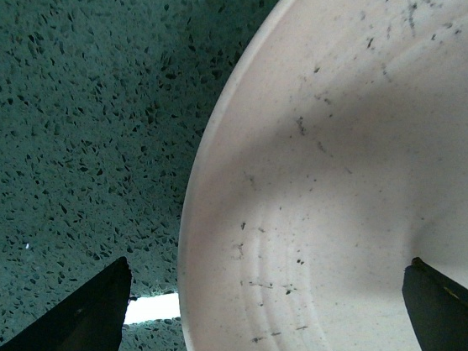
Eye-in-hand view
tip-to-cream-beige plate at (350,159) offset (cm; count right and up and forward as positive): [+3, +3, +2]
